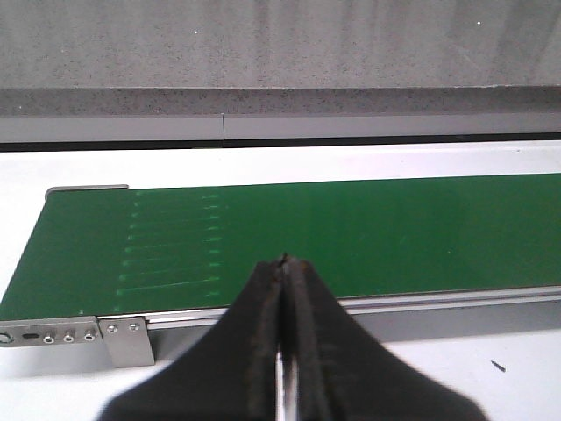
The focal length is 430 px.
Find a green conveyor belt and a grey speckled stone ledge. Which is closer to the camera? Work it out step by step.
Green conveyor belt: at (108, 252), depth ~ 37.4 cm
Grey speckled stone ledge: at (81, 101), depth ~ 54.6 cm
Comparison: 37.4 < 54.6
Answer: green conveyor belt
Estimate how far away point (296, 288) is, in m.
0.095
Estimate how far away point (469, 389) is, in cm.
36.6
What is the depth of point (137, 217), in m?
0.407
